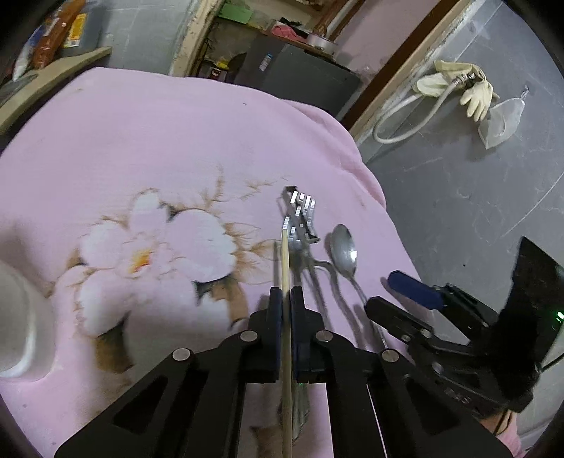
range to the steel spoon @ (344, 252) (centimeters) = 18.0
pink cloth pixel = (159, 141)
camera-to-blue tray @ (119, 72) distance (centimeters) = not in this picture
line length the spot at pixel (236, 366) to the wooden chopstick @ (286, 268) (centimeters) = 8.4
